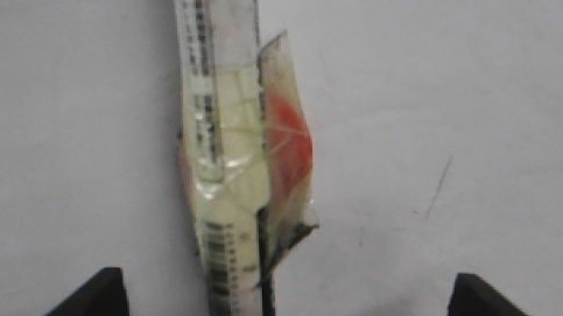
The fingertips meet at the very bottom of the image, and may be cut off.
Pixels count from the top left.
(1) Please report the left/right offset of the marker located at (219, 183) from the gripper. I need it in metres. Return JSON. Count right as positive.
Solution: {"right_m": -0.013}
